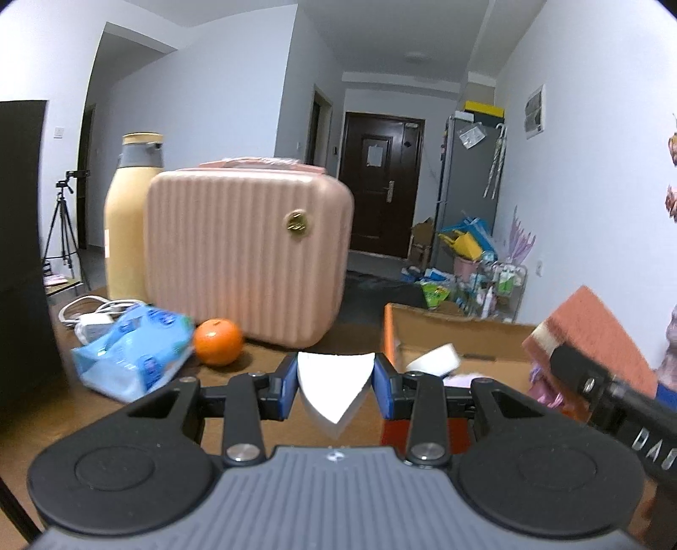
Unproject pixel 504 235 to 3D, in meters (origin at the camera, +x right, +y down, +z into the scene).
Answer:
(1.378, -0.389, 2.316)

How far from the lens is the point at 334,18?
91.15 inches

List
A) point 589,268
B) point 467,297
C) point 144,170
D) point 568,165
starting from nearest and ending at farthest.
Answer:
point 144,170
point 589,268
point 568,165
point 467,297

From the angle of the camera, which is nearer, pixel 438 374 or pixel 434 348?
pixel 438 374

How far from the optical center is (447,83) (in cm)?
359.8

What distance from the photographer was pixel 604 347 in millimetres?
129

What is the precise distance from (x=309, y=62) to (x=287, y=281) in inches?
127.58

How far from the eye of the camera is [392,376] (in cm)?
11.1

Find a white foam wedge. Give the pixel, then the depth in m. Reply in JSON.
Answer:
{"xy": [337, 385], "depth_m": 0.122}

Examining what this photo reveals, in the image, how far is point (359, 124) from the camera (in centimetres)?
432.3

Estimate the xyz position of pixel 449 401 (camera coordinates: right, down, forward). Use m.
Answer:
(0.037, 0.039, 0.094)

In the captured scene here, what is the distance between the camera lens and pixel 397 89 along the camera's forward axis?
3963 millimetres

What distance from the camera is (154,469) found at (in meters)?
0.05

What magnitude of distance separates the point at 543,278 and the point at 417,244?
2856 millimetres

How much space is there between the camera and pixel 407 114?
410.9cm

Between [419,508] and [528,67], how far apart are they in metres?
2.79

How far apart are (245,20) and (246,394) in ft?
11.17

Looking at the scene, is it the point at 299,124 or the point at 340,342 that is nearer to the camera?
the point at 340,342
